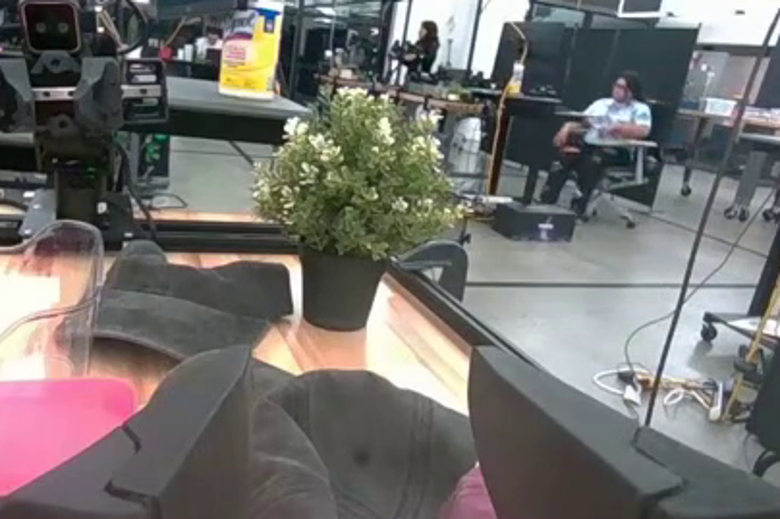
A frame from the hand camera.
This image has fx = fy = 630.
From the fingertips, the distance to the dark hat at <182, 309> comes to 16.8 in.
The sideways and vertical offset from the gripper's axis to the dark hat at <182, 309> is 4.6 in left and 6.3 in down.
